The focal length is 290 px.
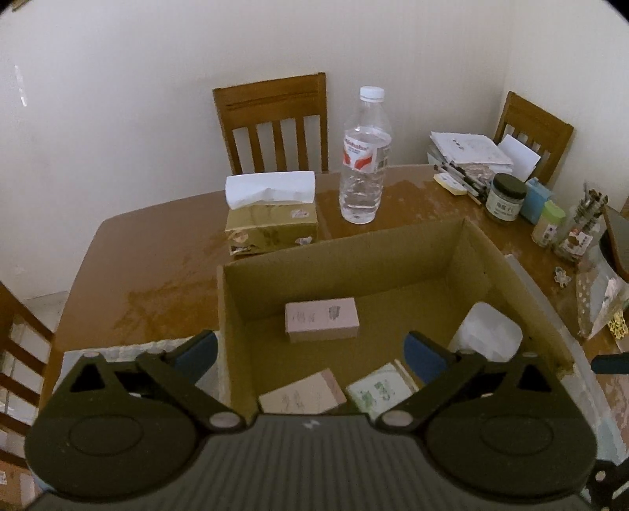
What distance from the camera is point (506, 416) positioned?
0.05 metres

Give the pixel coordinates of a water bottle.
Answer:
(366, 157)

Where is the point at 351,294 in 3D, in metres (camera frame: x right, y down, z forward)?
(0.049, 0.037, 0.358)

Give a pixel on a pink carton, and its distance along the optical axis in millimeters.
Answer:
(321,324), 311 millimeters

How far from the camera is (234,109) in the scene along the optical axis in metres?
0.85

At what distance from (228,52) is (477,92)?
1.06m

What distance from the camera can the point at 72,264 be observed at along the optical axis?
44.80 inches

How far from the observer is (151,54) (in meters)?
0.67

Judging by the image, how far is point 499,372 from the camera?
0.07m

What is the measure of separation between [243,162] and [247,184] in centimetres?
67.2

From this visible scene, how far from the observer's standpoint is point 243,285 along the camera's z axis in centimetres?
29.6

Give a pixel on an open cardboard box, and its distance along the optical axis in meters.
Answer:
(338,243), 0.292 meters

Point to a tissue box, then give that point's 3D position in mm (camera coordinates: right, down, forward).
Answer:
(271,212), at (-57, -75, 412)

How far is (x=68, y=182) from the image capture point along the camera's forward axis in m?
0.86

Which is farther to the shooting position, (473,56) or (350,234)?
(473,56)

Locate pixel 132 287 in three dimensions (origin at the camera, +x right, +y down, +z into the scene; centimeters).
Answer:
(-28.2, 3.6, 40.0)

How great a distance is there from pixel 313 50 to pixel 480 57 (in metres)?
0.76

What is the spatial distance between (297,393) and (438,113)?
1249mm

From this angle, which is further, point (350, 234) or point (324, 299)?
point (350, 234)

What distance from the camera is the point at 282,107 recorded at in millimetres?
894
